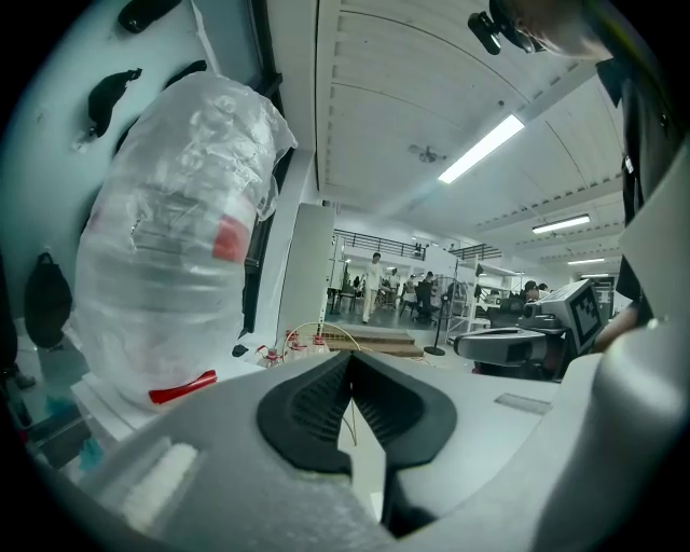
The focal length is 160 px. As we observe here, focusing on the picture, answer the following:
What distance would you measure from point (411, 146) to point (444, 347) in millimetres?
3649

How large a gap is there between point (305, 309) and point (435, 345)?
262.1cm

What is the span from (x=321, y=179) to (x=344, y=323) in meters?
2.740

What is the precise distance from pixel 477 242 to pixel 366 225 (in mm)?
3514

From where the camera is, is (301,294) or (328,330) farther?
(328,330)

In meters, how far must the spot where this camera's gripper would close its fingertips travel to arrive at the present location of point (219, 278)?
0.194

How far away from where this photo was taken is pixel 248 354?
3.582 ft

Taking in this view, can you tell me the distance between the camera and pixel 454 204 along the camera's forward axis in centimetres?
274.1

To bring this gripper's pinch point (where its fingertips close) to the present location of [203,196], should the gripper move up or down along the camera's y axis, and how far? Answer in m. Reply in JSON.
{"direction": "up", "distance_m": 0.138}

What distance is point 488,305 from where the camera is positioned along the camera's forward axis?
9.279 ft

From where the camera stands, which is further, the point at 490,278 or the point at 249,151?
the point at 490,278

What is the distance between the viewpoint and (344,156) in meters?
2.161

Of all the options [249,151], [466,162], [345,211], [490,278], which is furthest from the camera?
[345,211]

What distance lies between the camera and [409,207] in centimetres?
331.4

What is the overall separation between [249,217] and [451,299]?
409.4cm

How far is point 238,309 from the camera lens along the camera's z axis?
0.240 m

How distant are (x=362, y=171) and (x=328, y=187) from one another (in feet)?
2.813

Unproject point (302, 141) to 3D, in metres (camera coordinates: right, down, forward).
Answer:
(-0.543, -1.588, 1.610)

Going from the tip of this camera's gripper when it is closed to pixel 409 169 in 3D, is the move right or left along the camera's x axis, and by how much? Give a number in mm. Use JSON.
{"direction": "right", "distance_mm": 942}

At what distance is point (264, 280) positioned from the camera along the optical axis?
62.08 inches

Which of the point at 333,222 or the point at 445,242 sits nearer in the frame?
the point at 333,222

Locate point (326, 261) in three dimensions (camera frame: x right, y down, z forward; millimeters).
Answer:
(-224, -125, 1688)

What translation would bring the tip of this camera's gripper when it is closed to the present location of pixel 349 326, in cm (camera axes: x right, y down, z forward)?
(3.6, 96.1, 291.6)

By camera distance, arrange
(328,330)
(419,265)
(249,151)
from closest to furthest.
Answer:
(249,151) → (328,330) → (419,265)

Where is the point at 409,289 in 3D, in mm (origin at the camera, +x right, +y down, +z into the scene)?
(1776, 468, 4508)

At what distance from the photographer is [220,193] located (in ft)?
0.501

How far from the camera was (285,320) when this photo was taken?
1.597 m
